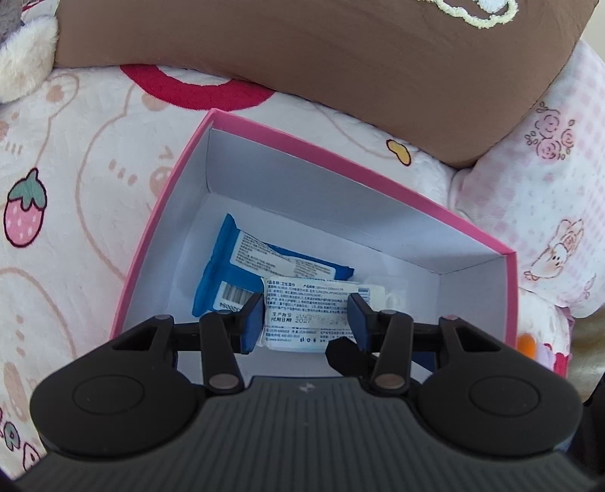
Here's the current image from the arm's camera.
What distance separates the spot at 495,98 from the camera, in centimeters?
24.5 centimeters
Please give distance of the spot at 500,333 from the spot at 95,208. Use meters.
0.376 meters
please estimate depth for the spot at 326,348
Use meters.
0.146 meters
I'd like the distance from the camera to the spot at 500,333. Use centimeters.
19.8 centimeters
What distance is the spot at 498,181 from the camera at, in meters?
0.285 meters
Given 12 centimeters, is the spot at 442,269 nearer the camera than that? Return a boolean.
false
